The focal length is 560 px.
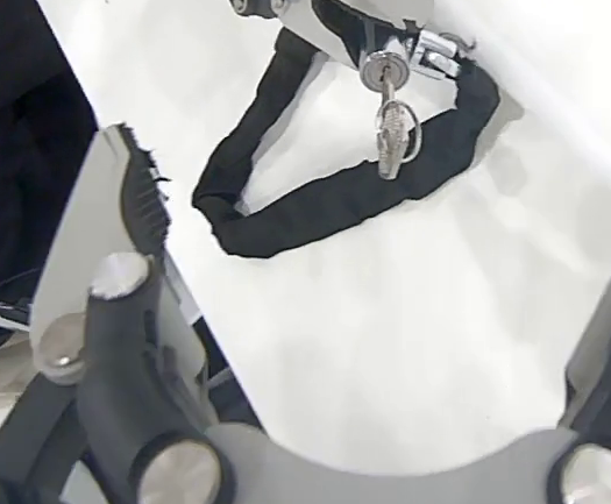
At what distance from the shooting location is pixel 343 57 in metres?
0.21

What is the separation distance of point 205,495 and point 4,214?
26.06 inches

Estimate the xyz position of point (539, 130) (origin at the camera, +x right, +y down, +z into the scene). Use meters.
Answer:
(0.114, -0.057, 0.266)

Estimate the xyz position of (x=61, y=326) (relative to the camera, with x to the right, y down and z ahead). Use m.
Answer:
(-0.037, 0.011, 0.098)

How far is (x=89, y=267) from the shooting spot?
4.11 inches

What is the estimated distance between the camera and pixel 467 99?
25.7 centimetres

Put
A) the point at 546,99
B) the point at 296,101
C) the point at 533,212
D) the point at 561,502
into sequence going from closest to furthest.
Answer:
the point at 561,502
the point at 546,99
the point at 533,212
the point at 296,101

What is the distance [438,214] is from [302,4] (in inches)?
5.64

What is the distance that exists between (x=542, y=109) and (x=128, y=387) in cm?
20.4

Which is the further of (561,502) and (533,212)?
(533,212)

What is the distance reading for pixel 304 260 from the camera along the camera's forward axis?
369 millimetres

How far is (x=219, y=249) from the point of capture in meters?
0.41

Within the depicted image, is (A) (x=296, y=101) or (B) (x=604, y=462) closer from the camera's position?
(B) (x=604, y=462)

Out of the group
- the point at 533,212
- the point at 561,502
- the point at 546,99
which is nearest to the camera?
the point at 561,502

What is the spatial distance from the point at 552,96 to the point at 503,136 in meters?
0.05

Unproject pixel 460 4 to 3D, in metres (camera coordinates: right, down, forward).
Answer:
(0.069, -0.115, 0.242)

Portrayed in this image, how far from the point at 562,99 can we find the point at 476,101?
0.04m

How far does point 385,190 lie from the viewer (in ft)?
1.01

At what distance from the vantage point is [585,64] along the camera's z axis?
0.21m

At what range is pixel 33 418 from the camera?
0.310ft

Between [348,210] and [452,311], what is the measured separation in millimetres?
81

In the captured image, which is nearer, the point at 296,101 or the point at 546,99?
the point at 546,99

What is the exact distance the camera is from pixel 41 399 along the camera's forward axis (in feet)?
0.32
